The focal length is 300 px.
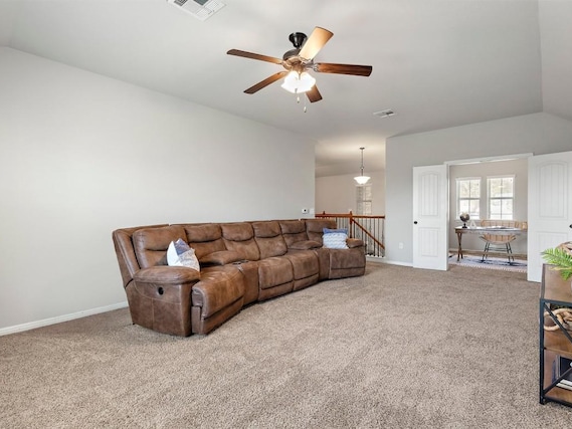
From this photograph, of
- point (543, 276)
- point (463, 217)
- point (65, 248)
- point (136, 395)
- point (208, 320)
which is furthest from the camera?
point (463, 217)

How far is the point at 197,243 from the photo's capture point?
3.80 metres

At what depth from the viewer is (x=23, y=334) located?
2.84m

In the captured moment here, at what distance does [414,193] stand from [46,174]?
5.67 meters

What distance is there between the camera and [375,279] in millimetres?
4785

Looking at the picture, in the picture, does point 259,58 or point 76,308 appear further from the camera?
point 76,308

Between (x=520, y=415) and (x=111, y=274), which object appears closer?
(x=520, y=415)

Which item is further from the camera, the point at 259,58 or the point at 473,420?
the point at 259,58

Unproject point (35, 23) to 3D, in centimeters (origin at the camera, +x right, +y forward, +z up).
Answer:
(-206, 254, 158)

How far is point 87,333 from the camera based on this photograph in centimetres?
283

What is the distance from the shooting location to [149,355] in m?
2.36

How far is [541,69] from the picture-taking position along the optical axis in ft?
10.3

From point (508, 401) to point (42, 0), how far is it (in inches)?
161

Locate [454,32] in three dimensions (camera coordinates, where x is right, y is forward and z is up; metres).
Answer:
(1.45, 2.55, 1.56)

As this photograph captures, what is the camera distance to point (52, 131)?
3143mm

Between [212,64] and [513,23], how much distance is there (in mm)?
2755

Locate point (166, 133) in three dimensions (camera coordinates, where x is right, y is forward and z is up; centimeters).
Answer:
(-159, 405, 108)

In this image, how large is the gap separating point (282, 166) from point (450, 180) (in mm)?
5574

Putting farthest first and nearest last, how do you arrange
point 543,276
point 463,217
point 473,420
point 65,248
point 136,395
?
point 463,217 → point 65,248 → point 543,276 → point 136,395 → point 473,420

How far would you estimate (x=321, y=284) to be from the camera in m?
4.50

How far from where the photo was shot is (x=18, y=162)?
294 cm

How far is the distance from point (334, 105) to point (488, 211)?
6184 mm

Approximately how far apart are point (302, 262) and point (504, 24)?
3.26 m
